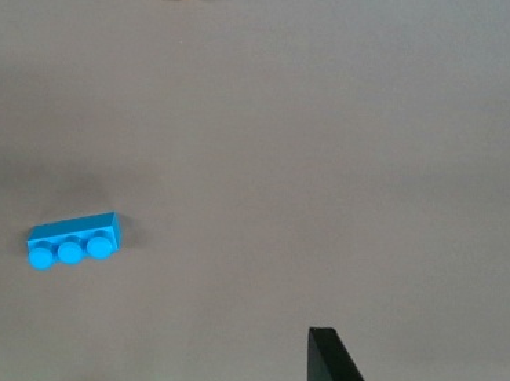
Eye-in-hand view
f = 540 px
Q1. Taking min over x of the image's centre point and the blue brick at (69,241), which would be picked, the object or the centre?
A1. the object

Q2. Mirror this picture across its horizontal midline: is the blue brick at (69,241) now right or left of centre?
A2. left

